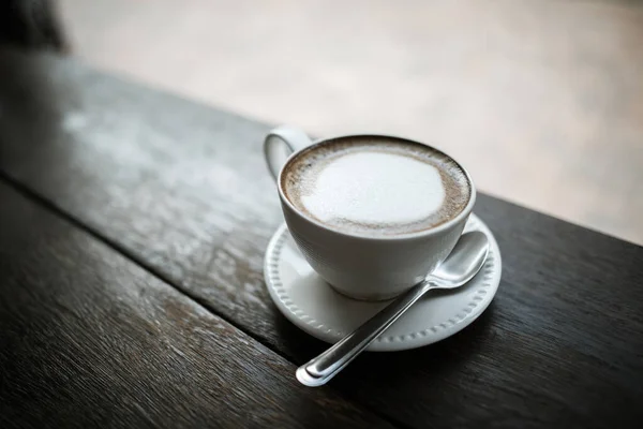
Input: At what distance from the camera does the cup rim at [371, 237] appear (cm)? Return JSON.
Output: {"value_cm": 48}
Input: The white saucer at [352, 313] is less than 100 cm from camera, true? Return JSON.
Output: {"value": true}
Input: distance from camera to the metal spoon at [390, 313] (cm)? Return JSON.
Output: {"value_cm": 50}
Input: So how far away from us is the white coffee cup at [360, 251] in this picture (cm)? Return JSON.
Output: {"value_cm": 49}
Input: How far away does point [168, 306] sit from the point where this was shot (cm)? Return JSON.
Output: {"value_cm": 55}
Input: Which would the camera see as farther away: point [272, 212] or point [129, 339]? Return JSON.
Output: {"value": "point [272, 212]"}
Input: How far is the metal spoon at [390, 313] away from the white coffee cup at [360, 251] (cm)? Return JSON.
Output: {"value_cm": 4}
Input: Please report the distance between the lens and point [394, 148]. (Unit: cm) Return JSON.
Output: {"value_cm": 57}
